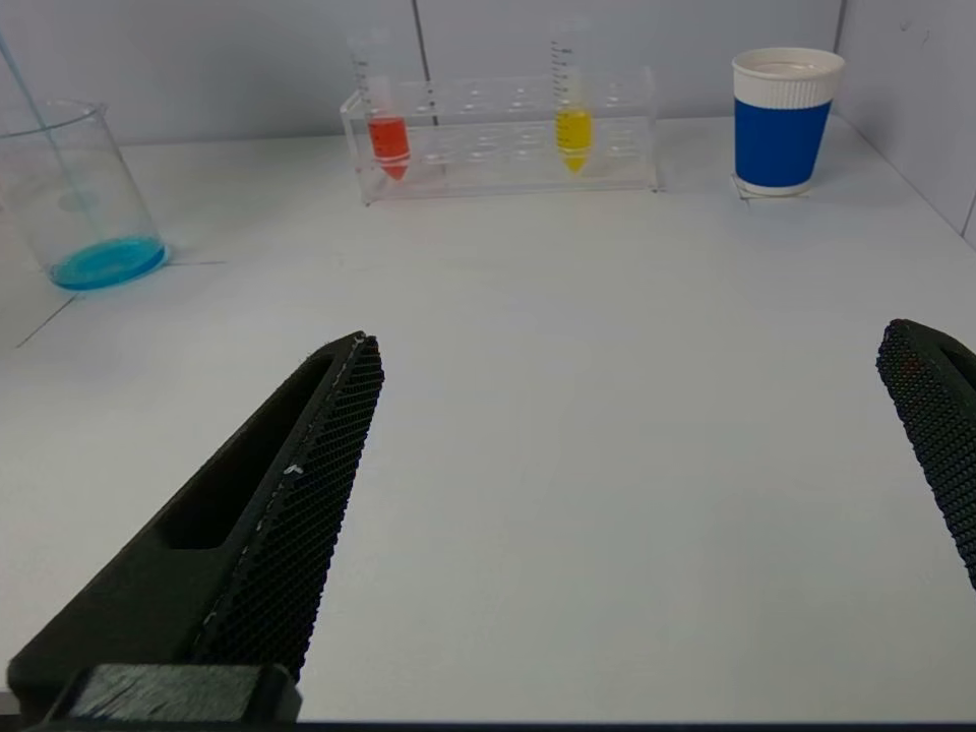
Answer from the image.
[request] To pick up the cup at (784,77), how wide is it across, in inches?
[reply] 2.4 inches
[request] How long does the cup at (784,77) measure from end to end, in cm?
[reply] 10.8 centimeters
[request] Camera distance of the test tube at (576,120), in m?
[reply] 0.499 meters
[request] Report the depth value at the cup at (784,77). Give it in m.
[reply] 0.439 meters
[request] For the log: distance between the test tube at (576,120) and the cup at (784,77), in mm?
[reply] 151 millimeters
